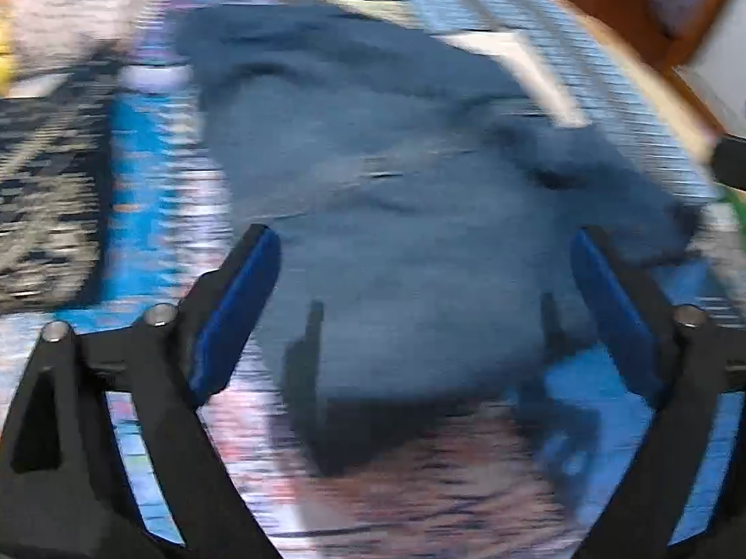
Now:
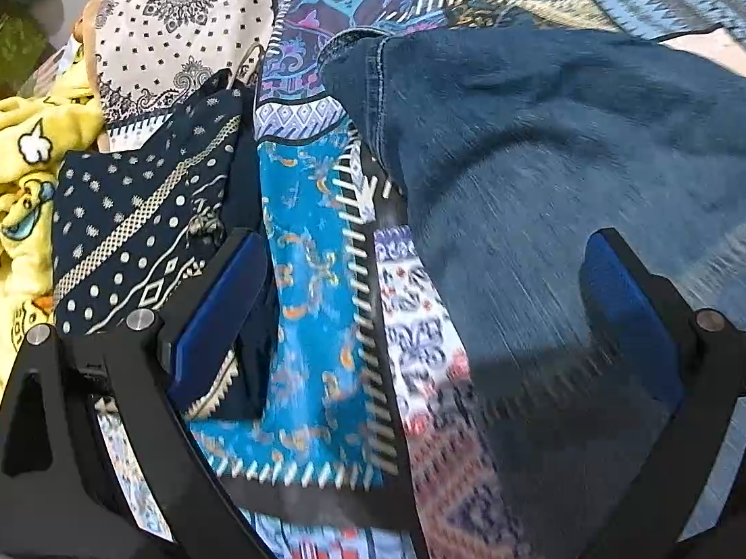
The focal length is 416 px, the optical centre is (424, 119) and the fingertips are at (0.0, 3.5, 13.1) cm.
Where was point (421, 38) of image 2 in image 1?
[225, 10]
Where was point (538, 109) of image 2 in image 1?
[276, 54]
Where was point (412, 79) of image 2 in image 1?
[211, 35]
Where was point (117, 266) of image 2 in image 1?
[7, 188]
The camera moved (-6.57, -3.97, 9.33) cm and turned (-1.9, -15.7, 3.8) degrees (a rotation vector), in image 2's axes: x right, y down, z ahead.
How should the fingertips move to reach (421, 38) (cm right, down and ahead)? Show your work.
Match in image 1: (225, 10)
Lens distortion: too large to triangulate
Depth by eye ≈ 17.4 cm
Right of the camera = (x - centre x) × depth / focal length = (421 - 424) × 17.4 / 416 = -0.1 cm
Down from the camera = (y - centre y) × depth / focal length = (38 - 119) × 17.4 / 416 = -3.4 cm
Offset = (right, down, depth) - fingertips = (-0.1, -3.4, 17.4) - (0.0, 3.5, 13.1) = (-0.1, -6.9, 4.3) cm
Between the fingers? no
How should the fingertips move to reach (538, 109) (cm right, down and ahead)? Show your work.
Match in image 1: (276, 54)
Lens distortion: too large to triangulate
Depth by eye ≈ 15.6 cm
Right of the camera = (x - centre x) × depth / focal length = (538 - 424) × 15.6 / 416 = 4.3 cm
Down from the camera = (y - centre y) × depth / focal length = (109 - 119) × 15.6 / 416 = -0.4 cm
Offset = (right, down, depth) - fingertips = (4.3, -0.4, 15.6) - (0.0, 3.5, 13.1) = (4.3, -3.9, 2.5) cm
Between the fingers? no
